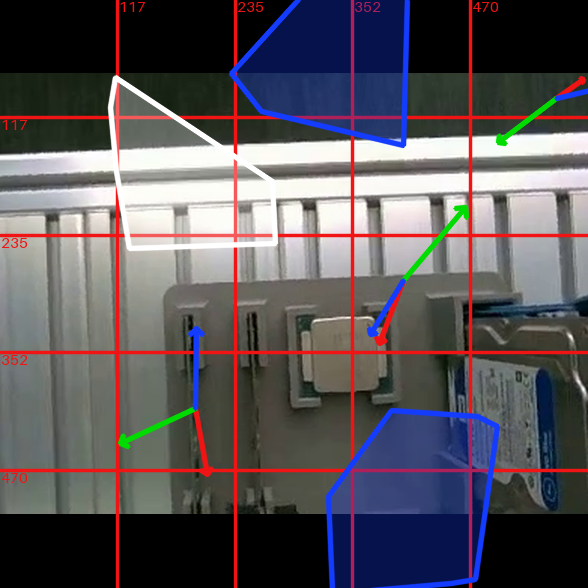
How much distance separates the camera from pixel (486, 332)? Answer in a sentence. I'd estimate 310mm.
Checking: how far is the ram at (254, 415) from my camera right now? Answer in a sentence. It's about 348mm away.
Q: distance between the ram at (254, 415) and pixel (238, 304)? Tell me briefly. roughly 67mm
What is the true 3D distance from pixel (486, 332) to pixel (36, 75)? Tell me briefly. Looks like 1175mm.
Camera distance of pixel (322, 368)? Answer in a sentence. That's 347mm.
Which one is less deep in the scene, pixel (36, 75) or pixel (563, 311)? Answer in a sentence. Pixel (563, 311) is nearer.
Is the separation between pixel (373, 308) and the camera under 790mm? yes
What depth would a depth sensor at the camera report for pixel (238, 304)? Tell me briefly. Roughly 356mm from the viewpoint.
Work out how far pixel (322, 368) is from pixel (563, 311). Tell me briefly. Around 137mm, point to point.
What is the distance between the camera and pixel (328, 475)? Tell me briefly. Maybe 357mm.
